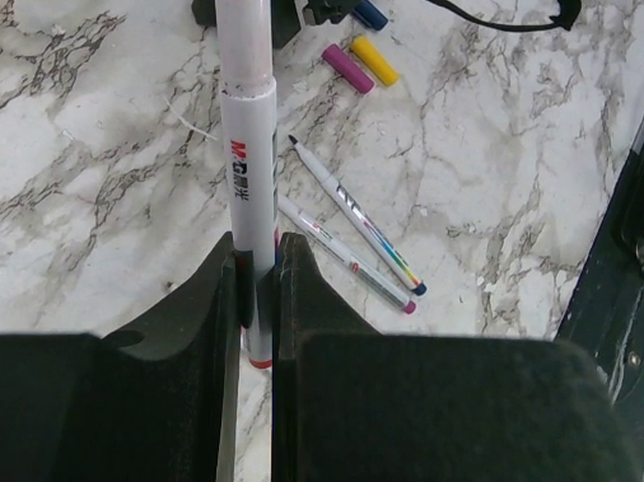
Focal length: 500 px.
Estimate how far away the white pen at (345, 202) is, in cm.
32.4
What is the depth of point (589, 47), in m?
0.499
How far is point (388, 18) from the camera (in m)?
0.381
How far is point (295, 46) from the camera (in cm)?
33.5
